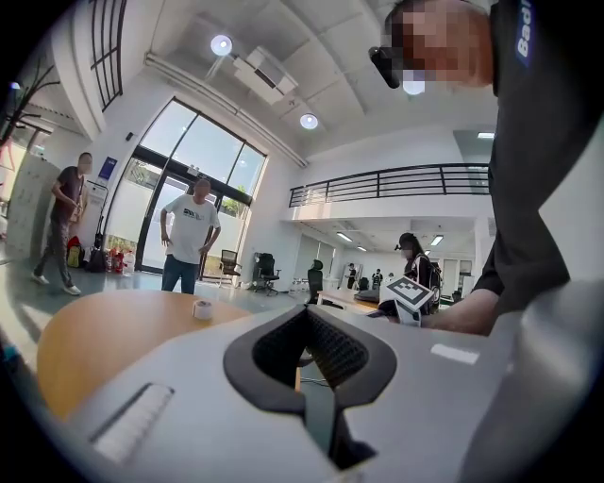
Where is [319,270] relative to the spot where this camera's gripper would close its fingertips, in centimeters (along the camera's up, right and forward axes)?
(-56.2, 27.7, 247.4)

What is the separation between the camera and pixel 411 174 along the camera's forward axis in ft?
9.13

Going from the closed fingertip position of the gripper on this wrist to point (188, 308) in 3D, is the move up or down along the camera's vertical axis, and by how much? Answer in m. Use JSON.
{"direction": "down", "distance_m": 0.352}

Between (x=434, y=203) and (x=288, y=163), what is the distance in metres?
4.90

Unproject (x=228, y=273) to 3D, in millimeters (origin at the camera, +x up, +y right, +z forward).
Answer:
(-941, -1959, 3404)

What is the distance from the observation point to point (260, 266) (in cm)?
409.5

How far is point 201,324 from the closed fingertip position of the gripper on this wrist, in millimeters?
759

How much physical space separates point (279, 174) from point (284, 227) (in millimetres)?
1951

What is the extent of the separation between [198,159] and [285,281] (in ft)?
15.98

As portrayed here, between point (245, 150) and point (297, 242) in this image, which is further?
point (297, 242)

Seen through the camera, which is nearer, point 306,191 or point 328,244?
point 306,191

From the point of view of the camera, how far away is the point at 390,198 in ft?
9.55

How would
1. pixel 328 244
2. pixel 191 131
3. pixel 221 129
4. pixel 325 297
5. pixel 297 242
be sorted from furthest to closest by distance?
pixel 328 244 → pixel 297 242 → pixel 221 129 → pixel 191 131 → pixel 325 297

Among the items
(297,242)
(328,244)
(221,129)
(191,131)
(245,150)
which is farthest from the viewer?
(328,244)

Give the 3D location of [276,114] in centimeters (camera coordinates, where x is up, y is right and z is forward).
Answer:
(441.2, -97.1, 413.9)

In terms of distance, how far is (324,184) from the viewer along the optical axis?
14.644 feet

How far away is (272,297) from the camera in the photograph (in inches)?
144.87

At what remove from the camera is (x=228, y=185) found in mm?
3826

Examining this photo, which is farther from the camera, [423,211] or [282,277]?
[282,277]

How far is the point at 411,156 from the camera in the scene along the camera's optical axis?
2.87m

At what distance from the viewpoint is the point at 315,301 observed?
229.7 centimetres

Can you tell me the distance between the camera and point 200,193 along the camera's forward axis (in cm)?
142.2

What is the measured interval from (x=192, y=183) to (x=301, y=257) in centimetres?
459.7

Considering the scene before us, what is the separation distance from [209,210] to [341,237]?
5223 mm

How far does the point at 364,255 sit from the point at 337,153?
4.54 m

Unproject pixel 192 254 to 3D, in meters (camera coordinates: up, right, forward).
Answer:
(-0.204, -1.325, 1.427)

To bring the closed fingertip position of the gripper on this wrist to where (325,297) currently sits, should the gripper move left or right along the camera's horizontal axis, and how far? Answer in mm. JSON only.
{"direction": "right", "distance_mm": 277}
